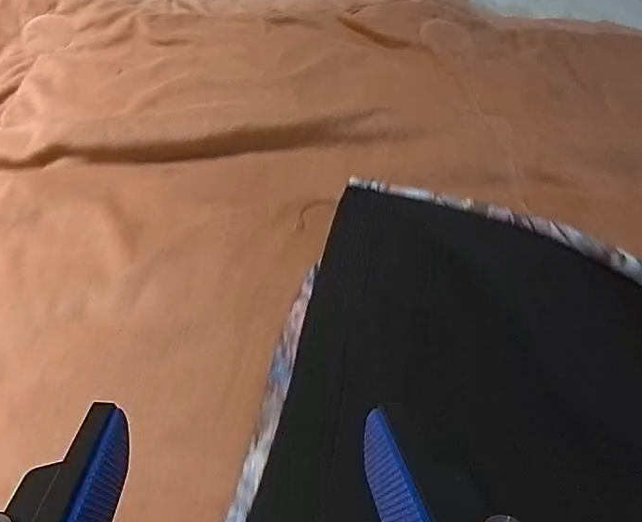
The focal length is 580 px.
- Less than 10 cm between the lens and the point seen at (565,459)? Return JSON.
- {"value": false}
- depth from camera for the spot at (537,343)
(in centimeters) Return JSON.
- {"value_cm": 27.8}
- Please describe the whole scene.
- A wrinkled orange-brown cloth covers most of the view, with a pale patch at the top right. A black fabric item with a multicoloured patterned border lies on the right side. Two gripper fingers with ridged blue pads reach in from the bottom edge.
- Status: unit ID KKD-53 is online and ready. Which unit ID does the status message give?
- KKD-53
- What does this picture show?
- A black piece of fabric with a patterned edge lies on a wrinkled orange-brown cloth, with two blue-padded gripper fingers in front.
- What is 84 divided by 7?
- 12
